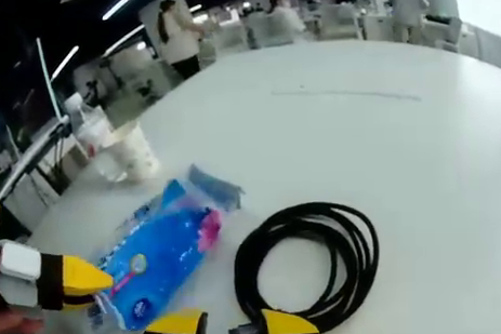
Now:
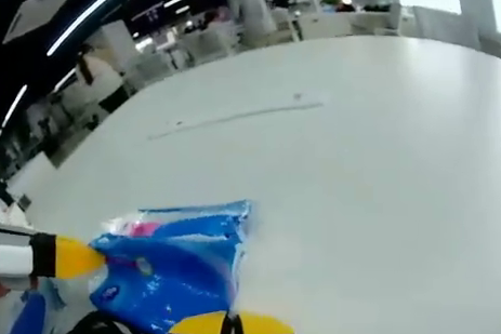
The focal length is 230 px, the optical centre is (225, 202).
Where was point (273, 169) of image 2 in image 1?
[400, 132]
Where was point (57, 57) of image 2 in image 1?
[112, 23]
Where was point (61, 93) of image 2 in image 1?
[111, 58]
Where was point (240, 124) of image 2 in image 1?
[362, 99]
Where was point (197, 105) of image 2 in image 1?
[308, 78]
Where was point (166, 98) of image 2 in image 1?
[263, 68]
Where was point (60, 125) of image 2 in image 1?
[108, 89]
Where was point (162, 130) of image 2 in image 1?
[282, 91]
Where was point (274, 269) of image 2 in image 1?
[421, 185]
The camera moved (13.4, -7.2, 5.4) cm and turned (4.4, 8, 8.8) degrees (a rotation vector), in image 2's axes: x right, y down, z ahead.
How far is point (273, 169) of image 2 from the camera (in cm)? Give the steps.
Same point in image 1: (400, 132)
Lens distortion: too large to triangulate
Estimated depth ~ 20.3 cm
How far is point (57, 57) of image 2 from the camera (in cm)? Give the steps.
Same point in image 1: (112, 23)
Lens distortion: too large to triangulate
Estimated depth ~ 287.2 cm
